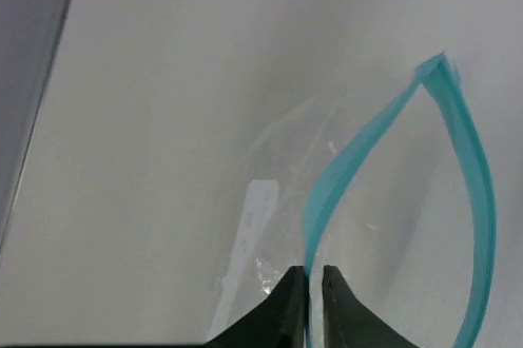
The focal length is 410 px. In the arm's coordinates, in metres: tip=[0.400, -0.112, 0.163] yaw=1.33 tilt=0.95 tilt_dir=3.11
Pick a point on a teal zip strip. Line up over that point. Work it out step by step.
Teal zip strip: at (437, 75)
Spot straight below the gripper: (372, 261)
Error right in the picture ≈ 0.045 m
Error up in the picture ≈ 0.123 m
Picture right, in the arm's axes = (cos(yaw), sin(yaw)) = (cos(1.33), sin(1.33)) = (0.238, 0.971)
Picture up, in the arm's axes = (-sin(yaw), cos(yaw)) = (-0.971, 0.238)
Move = error right * picture right + error up * picture up = 0.045 * (0.238, 0.971) + 0.123 * (-0.971, 0.238) = (-0.109, 0.073) m
Target = tip + move = (0.400, -0.112) + (-0.109, 0.073) = (0.291, -0.039) m
Distance to move = sqrt((-0.109)^2 + 0.073^2) = 0.131 m
Lined up to begin with (within 0.02 m)? 0.131 >= 0.02, so no
